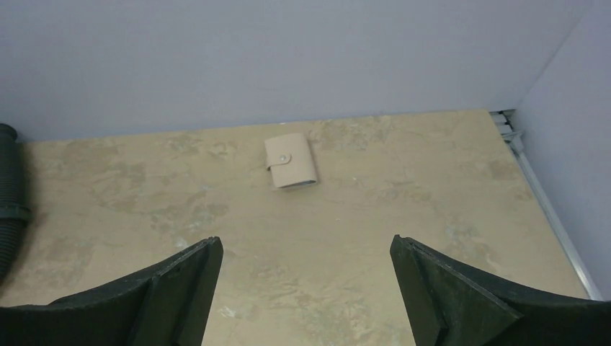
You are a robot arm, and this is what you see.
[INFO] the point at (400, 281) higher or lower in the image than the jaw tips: lower
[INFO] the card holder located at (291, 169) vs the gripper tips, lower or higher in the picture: higher
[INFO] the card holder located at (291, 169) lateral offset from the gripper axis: left 31 mm
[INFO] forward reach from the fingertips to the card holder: 290 mm
